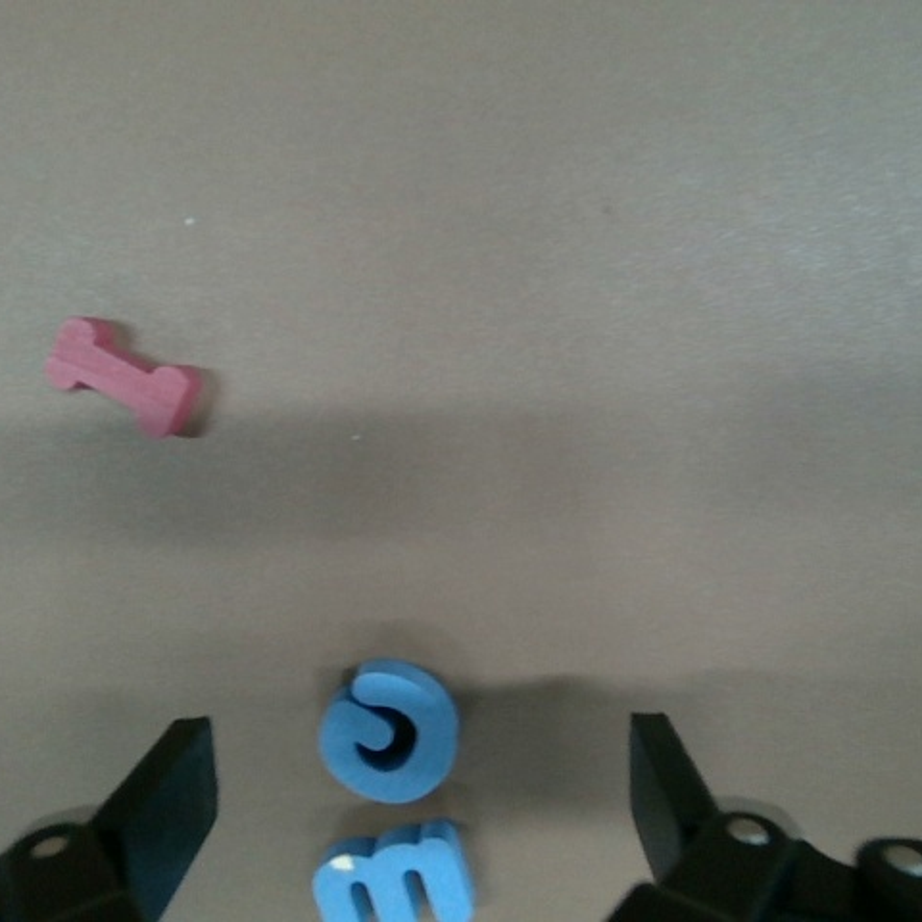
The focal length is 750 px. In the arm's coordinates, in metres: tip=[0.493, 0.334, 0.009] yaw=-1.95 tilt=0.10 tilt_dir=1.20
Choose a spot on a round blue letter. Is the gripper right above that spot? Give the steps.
Round blue letter: at (388, 730)
Going straight down, the gripper lands at: (426, 720)
Error right in the image ≈ -0.010 m
Error up in the image ≈ -0.003 m
Image right, in the arm's axes = (cos(yaw), sin(yaw)) = (cos(-1.95), sin(-1.95)) = (-0.370, -0.929)
Image up, in the arm's axes = (-sin(yaw), cos(yaw)) = (0.929, -0.370)
Move = error right · image right + error up · image up = -0.010 · (-0.370, -0.929) + (-0.003) · (0.929, -0.370) = (0.001, 0.010) m
Target = tip + move = (0.493, 0.334) + (0.001, 0.010) = (0.494, 0.344) m
Length of the move = √(0.001² + 0.010²) = 0.010 m
Lined up (within 0.02 m)? 0.010 < 0.02, so yes
